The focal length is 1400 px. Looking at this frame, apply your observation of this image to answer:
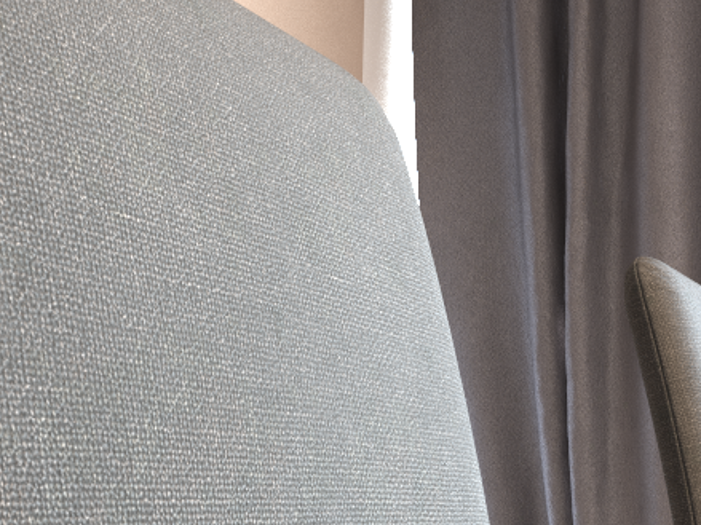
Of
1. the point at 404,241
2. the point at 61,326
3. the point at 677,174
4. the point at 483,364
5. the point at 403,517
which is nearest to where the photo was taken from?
the point at 61,326

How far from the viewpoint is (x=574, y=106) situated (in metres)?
3.23

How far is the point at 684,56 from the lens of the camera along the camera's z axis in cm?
316

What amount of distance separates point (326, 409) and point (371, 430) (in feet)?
0.08

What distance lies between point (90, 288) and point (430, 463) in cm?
16

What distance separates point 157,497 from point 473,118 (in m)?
3.19

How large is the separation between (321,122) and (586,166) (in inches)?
110

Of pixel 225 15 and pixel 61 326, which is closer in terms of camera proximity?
pixel 61 326

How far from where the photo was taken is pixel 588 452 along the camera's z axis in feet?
10.0

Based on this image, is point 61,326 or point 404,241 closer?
point 61,326

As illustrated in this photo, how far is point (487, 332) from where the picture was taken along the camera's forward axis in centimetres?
337

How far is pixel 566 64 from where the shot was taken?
341 centimetres

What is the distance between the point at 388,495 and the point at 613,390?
275 centimetres

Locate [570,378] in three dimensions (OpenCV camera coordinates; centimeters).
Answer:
(48, 26, 310)

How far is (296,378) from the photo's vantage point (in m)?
0.40

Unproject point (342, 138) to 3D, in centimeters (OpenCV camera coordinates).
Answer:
(0, -4, 48)

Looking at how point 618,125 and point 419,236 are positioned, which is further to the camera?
point 618,125

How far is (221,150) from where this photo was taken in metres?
0.41

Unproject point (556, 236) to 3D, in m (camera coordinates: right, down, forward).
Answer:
(0.47, -0.06, 3.26)

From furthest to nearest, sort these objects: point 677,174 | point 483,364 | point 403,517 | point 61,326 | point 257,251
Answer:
point 483,364 → point 677,174 → point 403,517 → point 257,251 → point 61,326

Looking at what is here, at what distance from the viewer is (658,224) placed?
3.06 m

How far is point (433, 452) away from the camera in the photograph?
47cm

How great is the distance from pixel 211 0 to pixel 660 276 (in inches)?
18.4
